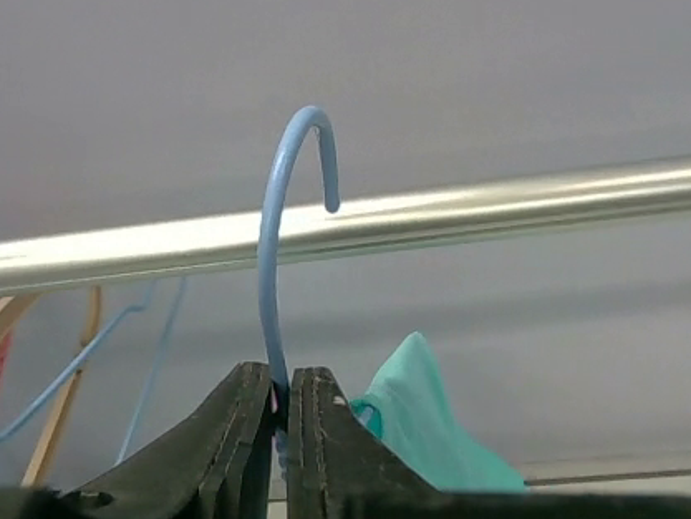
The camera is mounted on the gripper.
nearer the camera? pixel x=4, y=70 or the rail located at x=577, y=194 The rail located at x=577, y=194
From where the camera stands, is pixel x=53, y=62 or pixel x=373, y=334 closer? Pixel x=53, y=62
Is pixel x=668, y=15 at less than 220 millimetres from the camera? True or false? False
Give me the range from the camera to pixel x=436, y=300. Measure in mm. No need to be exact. 581 millimetres
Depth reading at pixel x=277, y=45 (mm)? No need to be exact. 431 millimetres
